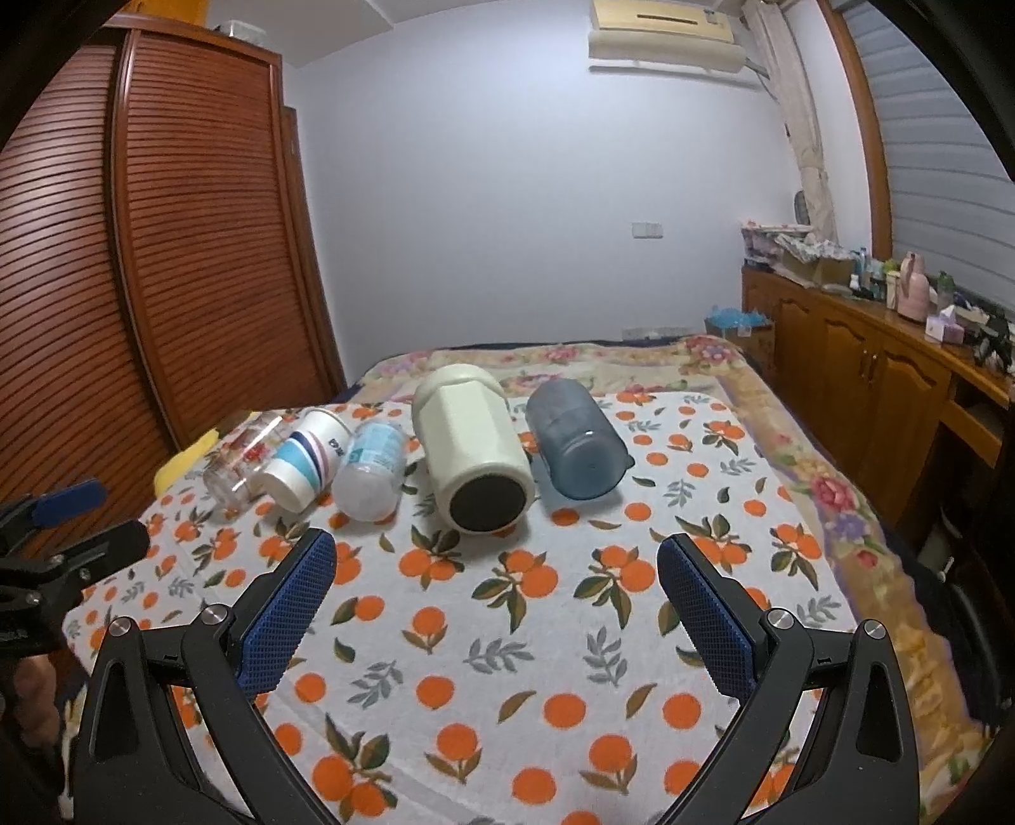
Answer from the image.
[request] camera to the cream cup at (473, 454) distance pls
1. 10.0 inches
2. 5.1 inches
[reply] 1
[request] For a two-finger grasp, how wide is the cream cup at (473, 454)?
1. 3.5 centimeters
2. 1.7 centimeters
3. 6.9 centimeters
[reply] 3
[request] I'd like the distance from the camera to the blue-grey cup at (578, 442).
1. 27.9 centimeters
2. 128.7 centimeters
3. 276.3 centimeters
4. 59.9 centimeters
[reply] 1
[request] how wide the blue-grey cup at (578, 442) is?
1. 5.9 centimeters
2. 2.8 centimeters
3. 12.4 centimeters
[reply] 1
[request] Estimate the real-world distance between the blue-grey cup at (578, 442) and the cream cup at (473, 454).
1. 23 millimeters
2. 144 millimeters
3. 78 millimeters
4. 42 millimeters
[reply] 3
